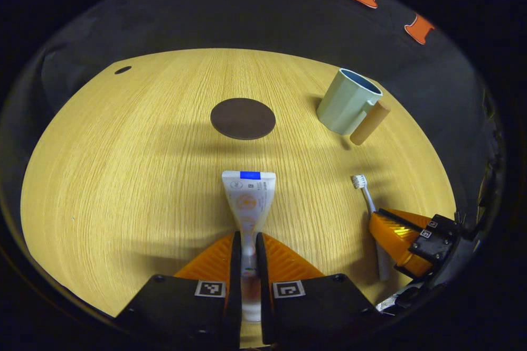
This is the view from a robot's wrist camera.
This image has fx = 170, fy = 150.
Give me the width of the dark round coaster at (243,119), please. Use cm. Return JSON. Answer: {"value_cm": 9.7}
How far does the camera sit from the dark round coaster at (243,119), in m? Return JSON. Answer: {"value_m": 0.238}
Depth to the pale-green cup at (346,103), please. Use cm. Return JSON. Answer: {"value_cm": 20.3}
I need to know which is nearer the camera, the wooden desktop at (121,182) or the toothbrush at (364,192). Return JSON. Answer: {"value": "wooden desktop"}
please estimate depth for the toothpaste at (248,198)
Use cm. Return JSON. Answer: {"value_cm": 14.2}
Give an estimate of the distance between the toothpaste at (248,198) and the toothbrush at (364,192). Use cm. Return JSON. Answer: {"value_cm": 17.2}
